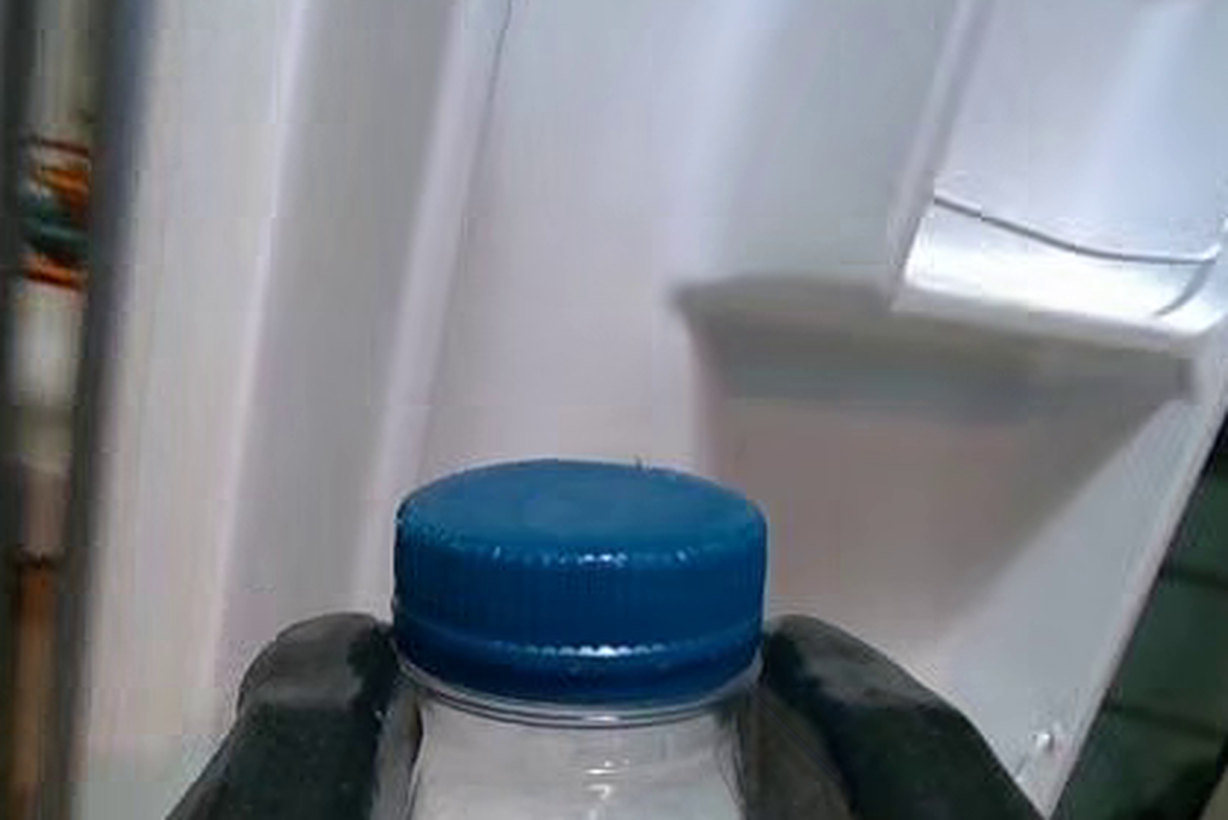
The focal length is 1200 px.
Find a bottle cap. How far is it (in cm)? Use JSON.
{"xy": [580, 580], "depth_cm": 8.0}
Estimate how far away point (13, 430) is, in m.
0.322
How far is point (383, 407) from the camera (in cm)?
33.3
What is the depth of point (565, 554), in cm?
8.0
